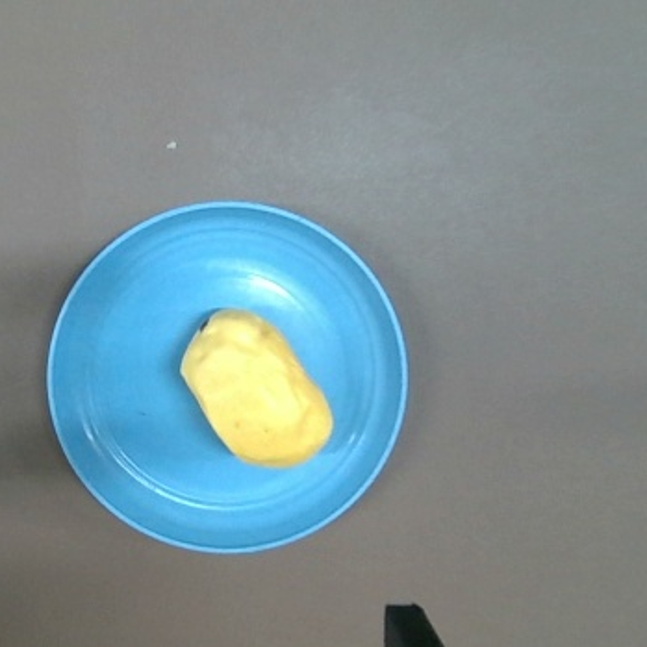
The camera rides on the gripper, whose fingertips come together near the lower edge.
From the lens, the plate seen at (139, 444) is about 16.4 inches away.
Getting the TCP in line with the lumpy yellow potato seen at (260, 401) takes 1.3 inches right and 0.6 inches up.
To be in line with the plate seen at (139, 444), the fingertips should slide 1.3 inches left.
